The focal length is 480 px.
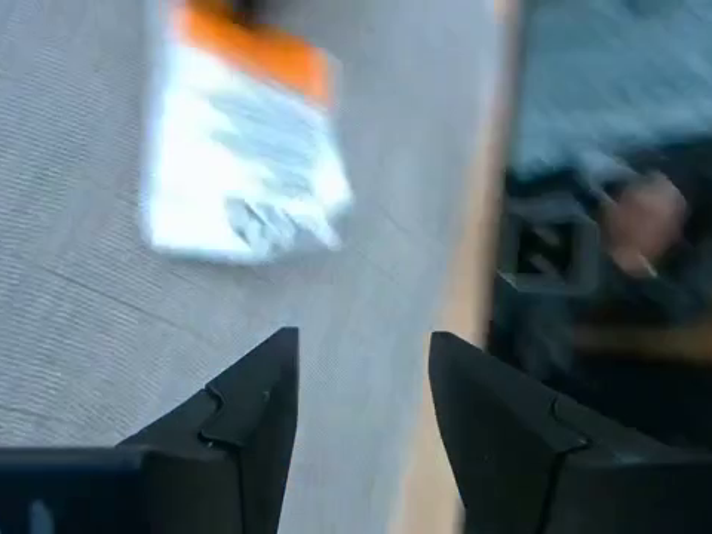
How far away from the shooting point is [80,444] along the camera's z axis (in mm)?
113

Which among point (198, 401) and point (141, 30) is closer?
point (198, 401)

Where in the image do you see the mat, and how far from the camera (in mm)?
[3, 298], 101 mm

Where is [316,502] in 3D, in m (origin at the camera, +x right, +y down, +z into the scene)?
(-0.015, 0.087, 0.177)

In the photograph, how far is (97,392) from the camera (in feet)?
0.38

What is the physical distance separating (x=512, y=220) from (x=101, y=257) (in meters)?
0.24

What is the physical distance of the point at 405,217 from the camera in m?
0.23

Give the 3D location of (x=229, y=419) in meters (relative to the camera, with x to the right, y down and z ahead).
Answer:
(-0.017, 0.021, 0.064)

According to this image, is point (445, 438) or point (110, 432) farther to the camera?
point (110, 432)

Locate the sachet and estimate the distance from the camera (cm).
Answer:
(242, 141), 15.0 cm

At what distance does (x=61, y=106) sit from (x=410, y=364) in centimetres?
17.4

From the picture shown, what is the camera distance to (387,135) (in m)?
0.22

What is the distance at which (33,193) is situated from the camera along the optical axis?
0.349ft

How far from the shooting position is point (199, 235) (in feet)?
0.45

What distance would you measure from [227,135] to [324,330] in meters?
0.08

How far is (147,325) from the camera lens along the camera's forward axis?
12.7cm

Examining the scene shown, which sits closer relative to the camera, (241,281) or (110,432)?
(110,432)

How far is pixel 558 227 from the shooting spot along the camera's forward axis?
0.27 meters

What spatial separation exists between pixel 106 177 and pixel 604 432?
0.12 m
